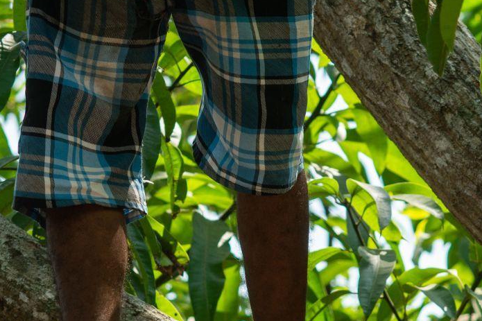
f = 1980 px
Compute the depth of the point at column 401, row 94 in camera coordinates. Estimated at 304 centimeters.
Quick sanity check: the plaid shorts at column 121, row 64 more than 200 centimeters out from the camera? yes
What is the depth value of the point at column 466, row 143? The point at column 466, row 143 sits about 300 centimeters away.
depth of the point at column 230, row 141 Roughly 290 centimeters.
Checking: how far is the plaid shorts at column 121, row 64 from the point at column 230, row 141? Close to 19 centimeters.
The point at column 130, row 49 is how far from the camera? Roughly 289 centimeters from the viewpoint.
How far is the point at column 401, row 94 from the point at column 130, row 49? approx 43 centimeters
